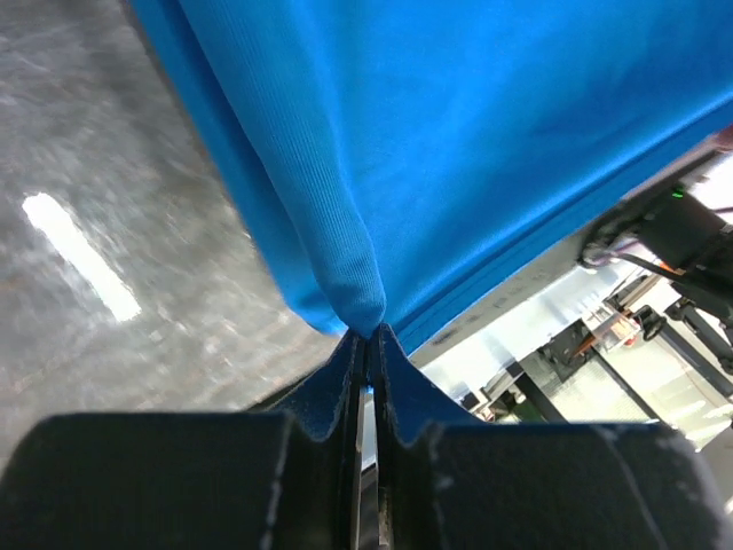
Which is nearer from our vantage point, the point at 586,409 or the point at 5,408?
the point at 5,408

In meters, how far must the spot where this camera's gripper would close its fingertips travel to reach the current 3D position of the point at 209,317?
0.058

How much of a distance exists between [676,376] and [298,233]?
15.966 ft

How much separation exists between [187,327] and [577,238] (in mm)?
339

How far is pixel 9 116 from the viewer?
77mm

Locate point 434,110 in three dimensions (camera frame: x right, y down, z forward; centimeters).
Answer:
(1.8, -4.9, 13.1)

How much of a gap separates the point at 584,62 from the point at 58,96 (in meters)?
0.158

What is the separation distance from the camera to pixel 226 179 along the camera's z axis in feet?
0.377

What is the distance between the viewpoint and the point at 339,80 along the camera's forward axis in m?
0.105

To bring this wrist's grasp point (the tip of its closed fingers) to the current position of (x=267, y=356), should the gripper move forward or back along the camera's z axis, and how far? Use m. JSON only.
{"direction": "forward", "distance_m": 0.064}

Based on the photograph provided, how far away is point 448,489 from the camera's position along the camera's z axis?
0.101ft

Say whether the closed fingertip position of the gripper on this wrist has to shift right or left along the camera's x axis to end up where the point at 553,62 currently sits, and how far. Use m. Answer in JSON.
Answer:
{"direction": "right", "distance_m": 0.061}

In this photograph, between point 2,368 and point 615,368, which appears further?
point 615,368

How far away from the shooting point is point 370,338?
133 millimetres

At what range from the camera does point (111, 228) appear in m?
0.107

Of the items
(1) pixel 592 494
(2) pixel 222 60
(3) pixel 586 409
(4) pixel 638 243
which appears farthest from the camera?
(3) pixel 586 409

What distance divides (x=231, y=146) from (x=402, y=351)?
0.216ft

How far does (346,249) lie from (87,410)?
0.121m

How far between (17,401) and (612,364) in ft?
15.058

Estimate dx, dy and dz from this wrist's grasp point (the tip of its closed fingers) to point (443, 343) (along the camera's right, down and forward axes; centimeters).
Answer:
(6.2, 3.8, 23.8)

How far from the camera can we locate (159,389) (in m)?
0.178

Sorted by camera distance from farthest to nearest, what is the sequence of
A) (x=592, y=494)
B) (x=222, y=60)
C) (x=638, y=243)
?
(x=638, y=243) > (x=222, y=60) > (x=592, y=494)

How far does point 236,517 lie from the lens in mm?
30

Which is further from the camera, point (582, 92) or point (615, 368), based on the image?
point (615, 368)

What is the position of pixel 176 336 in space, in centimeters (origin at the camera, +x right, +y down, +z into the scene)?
(-6.9, 2.1, 15.7)

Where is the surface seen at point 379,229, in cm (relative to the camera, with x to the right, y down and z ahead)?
(0.2, -1.6, 15.4)

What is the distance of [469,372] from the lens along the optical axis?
2.061 ft
